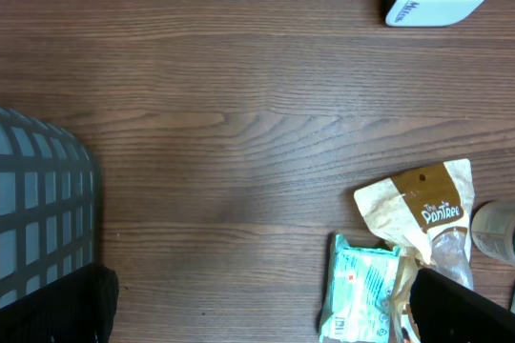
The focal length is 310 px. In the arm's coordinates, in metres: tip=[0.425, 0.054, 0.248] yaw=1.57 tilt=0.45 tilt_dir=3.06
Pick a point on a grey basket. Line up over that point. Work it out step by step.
Grey basket: pixel (25, 170)
Where the gripper would land: (250, 201)
Offset right in the image ≈ -0.145 m
Offset up in the image ≈ 0.033 m
Image right, in the arm's axes = (cos(yaw), sin(yaw)) = (cos(1.57), sin(1.57)) = (0.001, 1.000)
Image up, in the arm's axes = (-sin(yaw), cos(yaw)) = (-1.000, 0.001)
Move = offset right × image right + offset up × image up = -0.145 × (0.001, 1.000) + 0.033 × (-1.000, 0.001) = (-0.033, -0.145) m
Target = tip + move = (0.425, 0.054) + (-0.033, -0.145) = (0.392, -0.091) m
Distance to move = √((-0.033)² + (-0.145)²) = 0.149 m
Lined up to begin with (within 0.02 m)? 0.149 ≥ 0.02, so no
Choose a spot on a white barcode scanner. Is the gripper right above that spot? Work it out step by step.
White barcode scanner: pixel (415, 18)
Where the gripper would land: (250, 201)
Offset right in the image ≈ 0.173 m
Offset up in the image ≈ 0.199 m
Image right, in the arm's axes = (cos(yaw), sin(yaw)) = (cos(1.57), sin(1.57)) = (0.001, 1.000)
Image up, in the arm's axes = (-sin(yaw), cos(yaw)) = (-1.000, 0.001)
Move = offset right × image right + offset up × image up = 0.173 × (0.001, 1.000) + 0.199 × (-1.000, 0.001) = (-0.199, 0.173) m
Target = tip + move = (0.425, 0.054) + (-0.199, 0.173) = (0.226, 0.227) m
Distance to move = √((-0.199)² + 0.173²) = 0.264 m
Lined up (within 0.02 m)? 0.264 ≥ 0.02, so no
